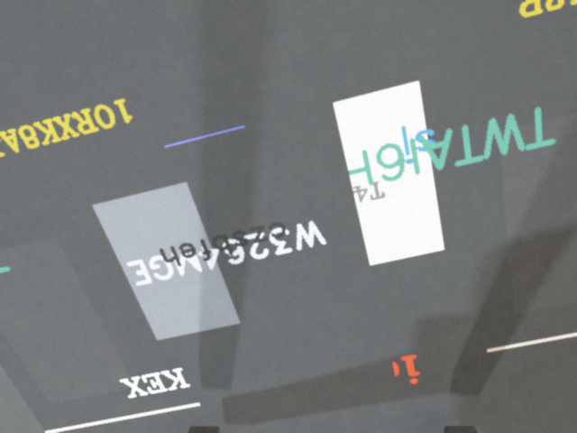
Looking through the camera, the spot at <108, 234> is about eleven centimetres away.
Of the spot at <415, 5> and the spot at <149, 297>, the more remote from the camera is the spot at <149, 297>.
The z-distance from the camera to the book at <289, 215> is eleven centimetres.
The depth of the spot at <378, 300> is twelve centimetres.
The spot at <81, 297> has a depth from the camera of twelve centimetres.
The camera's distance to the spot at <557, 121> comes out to ten centimetres.
